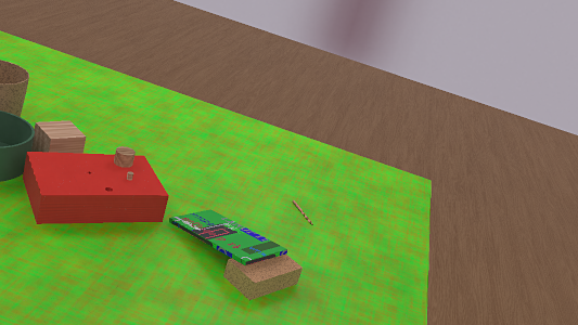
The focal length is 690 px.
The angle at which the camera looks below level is 23°.
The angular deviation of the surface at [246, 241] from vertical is 79°.
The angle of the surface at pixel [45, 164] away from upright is 90°.
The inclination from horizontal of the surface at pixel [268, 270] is 0°.
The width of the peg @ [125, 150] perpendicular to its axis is 2.5 cm.
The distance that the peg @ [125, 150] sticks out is 1.8 cm.
